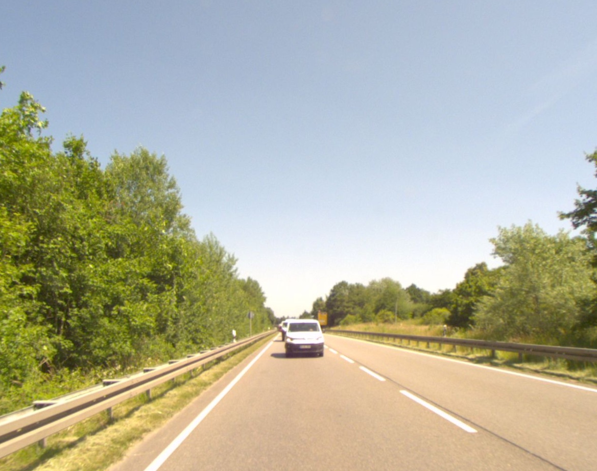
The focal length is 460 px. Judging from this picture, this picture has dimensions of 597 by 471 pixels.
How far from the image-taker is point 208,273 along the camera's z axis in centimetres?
2575

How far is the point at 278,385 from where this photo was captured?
11989 mm

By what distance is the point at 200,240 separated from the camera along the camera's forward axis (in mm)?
32353

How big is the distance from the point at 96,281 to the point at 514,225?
1980 centimetres

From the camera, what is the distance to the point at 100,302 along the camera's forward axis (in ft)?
53.8

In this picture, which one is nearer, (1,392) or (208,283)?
(1,392)

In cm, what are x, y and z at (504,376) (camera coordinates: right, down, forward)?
(562, 387, 1240)

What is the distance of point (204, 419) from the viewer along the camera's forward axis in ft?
25.7

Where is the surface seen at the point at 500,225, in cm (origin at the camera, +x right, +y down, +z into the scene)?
(1008, -31, 2419)

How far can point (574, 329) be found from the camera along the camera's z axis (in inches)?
732

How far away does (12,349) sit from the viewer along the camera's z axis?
8.12 meters

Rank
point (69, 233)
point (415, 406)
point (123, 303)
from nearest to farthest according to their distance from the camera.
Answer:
point (415, 406)
point (69, 233)
point (123, 303)

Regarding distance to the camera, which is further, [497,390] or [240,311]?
[240,311]

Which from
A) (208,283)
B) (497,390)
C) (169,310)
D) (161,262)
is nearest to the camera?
(497,390)

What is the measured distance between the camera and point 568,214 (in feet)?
56.1

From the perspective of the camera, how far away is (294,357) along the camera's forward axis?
2123cm

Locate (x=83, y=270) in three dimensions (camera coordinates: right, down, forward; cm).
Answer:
(-733, 122, 1565)

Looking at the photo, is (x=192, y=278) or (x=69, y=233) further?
(x=192, y=278)

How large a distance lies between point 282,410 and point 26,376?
5.64m

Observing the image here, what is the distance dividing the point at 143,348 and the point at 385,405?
36.3 ft

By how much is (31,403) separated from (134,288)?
9.79 meters

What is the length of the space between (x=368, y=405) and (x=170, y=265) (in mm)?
15642

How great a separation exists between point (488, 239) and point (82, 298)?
63.5 ft
